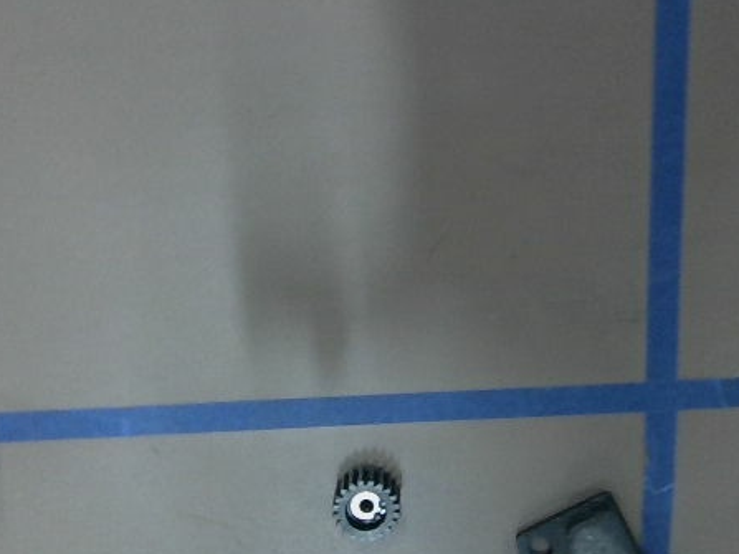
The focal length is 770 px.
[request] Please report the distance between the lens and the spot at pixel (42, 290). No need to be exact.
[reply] The camera is 24 centimetres from the spot at pixel (42, 290).
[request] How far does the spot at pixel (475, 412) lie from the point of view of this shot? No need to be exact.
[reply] Roughly 24 centimetres from the viewpoint.
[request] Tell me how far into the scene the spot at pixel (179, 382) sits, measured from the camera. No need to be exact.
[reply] Its depth is about 24 centimetres.
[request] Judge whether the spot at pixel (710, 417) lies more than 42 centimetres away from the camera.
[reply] no
